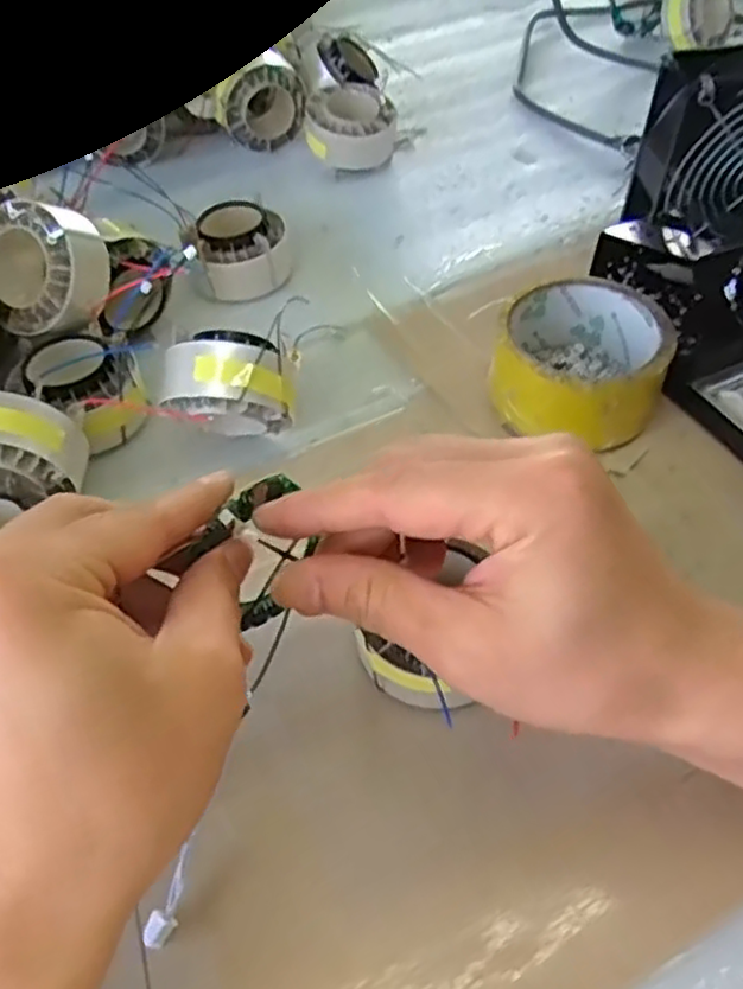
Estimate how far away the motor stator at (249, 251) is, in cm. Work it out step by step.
Edge pixels: (243, 200), (243, 303)
Actual size: about 6.6 cm
Size in pixels = 303 - 200 = 103 px
Focal length: about 790 px
Depth = focal length * actual size / size in pixels = 790 * 6.6 / 103 = 50.6 cm
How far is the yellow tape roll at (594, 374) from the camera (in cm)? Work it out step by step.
Edge pixels: (490, 365), (669, 364)
Actual size: about 9.4 cm
Size in pixels = sqrt((669 - 490)^2 + (365 - 364)^2) = 179 px
Depth = focal length * actual size / size in pixels = 790 * 9.4 / 179 = 41.5 cm
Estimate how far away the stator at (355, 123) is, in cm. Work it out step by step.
Edge pixels: (303, 127), (397, 127)
Actual size: about 7.1 cm
Size in pixels = 397 - 303 = 94 px
Depth = focal length * actual size / size in pixels = 790 * 7.1 / 94 = 59.7 cm
